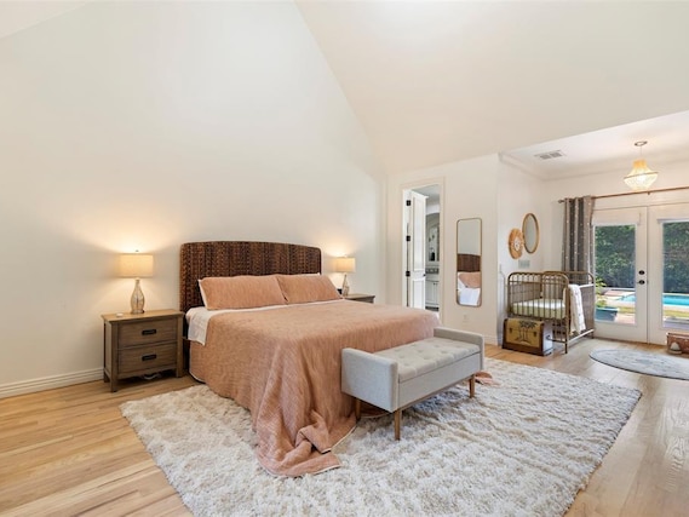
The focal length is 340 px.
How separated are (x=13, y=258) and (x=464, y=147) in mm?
5168

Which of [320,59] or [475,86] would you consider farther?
[320,59]

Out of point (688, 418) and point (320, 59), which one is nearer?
point (688, 418)

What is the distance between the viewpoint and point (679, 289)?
16.1 ft

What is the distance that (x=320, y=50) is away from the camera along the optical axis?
4.77 meters

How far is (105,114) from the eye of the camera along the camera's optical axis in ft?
10.3

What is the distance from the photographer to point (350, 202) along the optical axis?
18.1 ft

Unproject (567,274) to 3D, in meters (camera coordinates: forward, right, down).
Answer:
(5.57, 3.47, 0.25)

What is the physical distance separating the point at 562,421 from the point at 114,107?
4629 millimetres

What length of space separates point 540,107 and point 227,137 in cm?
360

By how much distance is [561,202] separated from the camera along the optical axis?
230 inches

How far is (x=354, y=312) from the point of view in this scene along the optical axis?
3.23 m

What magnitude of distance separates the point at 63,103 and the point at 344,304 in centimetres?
327

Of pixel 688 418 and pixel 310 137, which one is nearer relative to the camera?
pixel 688 418

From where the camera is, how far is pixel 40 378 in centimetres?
286

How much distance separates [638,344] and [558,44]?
4.19 m

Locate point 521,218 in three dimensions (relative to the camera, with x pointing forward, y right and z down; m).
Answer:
(5.40, 2.68, -0.61)

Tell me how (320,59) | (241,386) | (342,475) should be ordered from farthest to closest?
(320,59), (241,386), (342,475)

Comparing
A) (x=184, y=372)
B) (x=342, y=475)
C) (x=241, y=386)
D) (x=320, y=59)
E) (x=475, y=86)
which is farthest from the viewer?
(x=320, y=59)

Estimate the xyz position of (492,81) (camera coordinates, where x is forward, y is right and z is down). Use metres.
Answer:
(3.96, 1.65, -1.99)

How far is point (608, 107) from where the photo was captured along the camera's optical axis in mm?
3690

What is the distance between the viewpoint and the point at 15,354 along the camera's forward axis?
9.02ft

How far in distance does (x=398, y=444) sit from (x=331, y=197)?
3.76 meters
